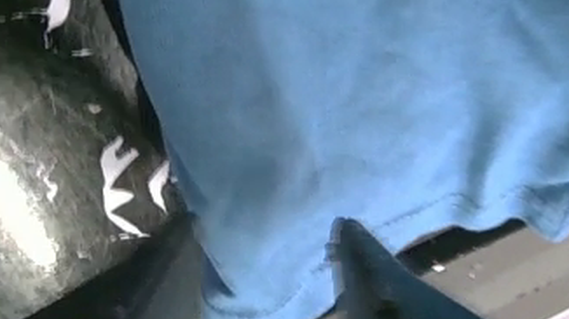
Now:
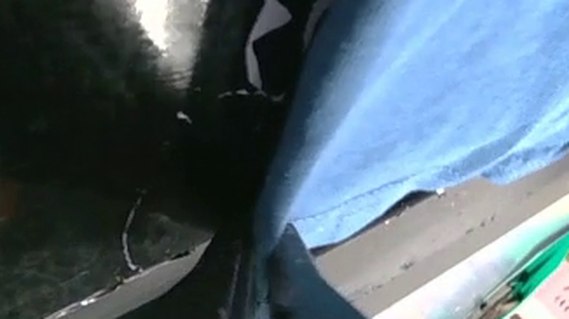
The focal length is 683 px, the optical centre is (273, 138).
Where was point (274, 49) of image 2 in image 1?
[133, 212]
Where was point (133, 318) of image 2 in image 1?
on the gripper
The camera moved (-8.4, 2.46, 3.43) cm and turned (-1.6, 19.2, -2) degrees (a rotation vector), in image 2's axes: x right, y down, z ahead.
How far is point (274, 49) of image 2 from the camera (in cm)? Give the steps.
In image 1: (133, 212)
Lens distortion: small
Corrected for the turn = (133, 212) rotated by (1.6, -19.2, 2) degrees = (-136, 192)
Shift in x = -136 - 274 = -410 px
Pixels from centre = -136 - 273 = -409 px
Depth = (focal length · move right - pixels from centre · move ahead) / shift = (683 · (-8.4) - (-409) · 3.43) / (-410) = (-5737.2 - (-1402.87)) / (-410) = -4334.33 / (-410) = 10.6 cm
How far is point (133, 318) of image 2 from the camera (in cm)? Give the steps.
In image 1: it moves with the camera, so can't triangulate
Depth ≈ 9.0 cm
